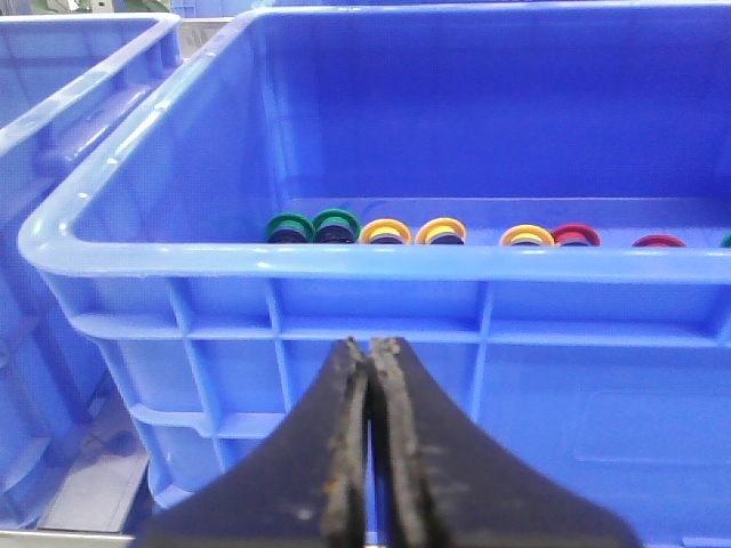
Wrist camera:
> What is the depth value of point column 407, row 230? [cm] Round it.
40 centimetres
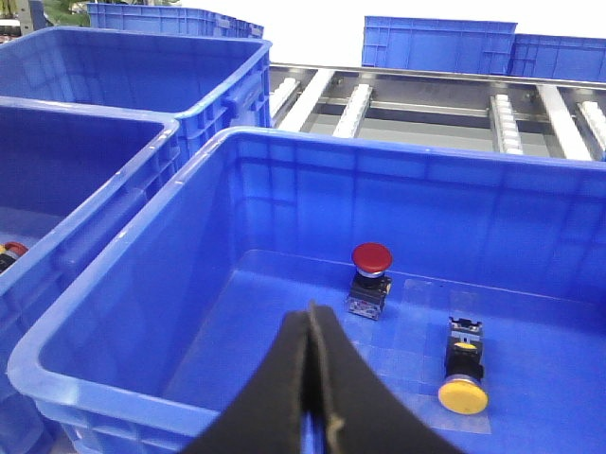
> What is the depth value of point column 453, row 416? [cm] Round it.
38 centimetres
